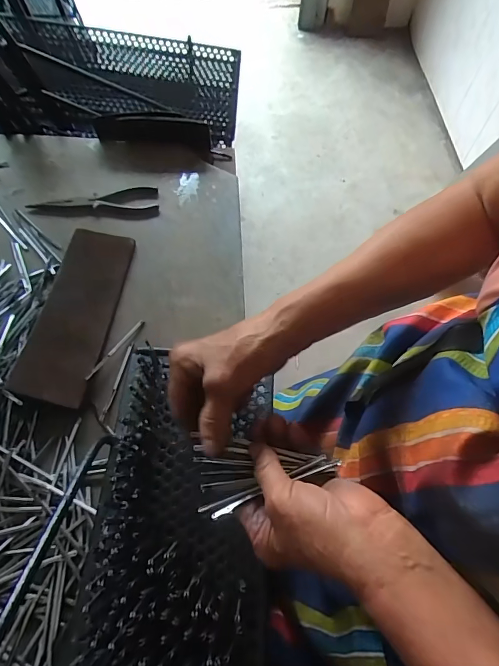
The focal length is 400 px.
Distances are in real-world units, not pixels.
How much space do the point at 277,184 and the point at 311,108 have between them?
43.1 cm

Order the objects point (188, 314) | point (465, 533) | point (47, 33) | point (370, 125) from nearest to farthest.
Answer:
point (465, 533) → point (188, 314) → point (47, 33) → point (370, 125)

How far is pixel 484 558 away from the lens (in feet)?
0.766

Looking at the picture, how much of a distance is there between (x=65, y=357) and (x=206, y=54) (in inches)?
22.84

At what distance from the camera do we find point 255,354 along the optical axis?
30.1 centimetres

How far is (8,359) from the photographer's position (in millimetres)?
474

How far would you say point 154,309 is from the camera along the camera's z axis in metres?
0.527

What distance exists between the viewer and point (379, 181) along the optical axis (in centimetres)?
137.0

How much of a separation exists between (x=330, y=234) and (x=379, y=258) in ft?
3.310

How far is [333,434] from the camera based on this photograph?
43.8 cm

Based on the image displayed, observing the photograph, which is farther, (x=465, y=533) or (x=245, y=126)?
(x=245, y=126)

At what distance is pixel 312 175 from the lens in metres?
1.366

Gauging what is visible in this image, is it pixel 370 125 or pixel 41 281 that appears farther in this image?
pixel 370 125

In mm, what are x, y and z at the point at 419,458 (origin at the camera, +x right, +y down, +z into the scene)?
(122, 90, 287)

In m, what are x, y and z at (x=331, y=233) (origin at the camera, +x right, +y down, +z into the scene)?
(0.265, -0.320, 1.289)

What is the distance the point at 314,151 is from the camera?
4.728ft

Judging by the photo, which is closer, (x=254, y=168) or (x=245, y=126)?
(x=254, y=168)

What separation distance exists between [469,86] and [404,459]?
5.182 ft

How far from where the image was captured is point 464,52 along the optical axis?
1.364 m

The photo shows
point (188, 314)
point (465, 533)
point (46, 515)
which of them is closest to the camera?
point (465, 533)

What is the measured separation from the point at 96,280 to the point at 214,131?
37.6cm

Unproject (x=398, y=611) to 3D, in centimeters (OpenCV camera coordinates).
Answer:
(8.2, 15.4, 22.1)

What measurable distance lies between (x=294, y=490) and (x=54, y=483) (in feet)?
0.915
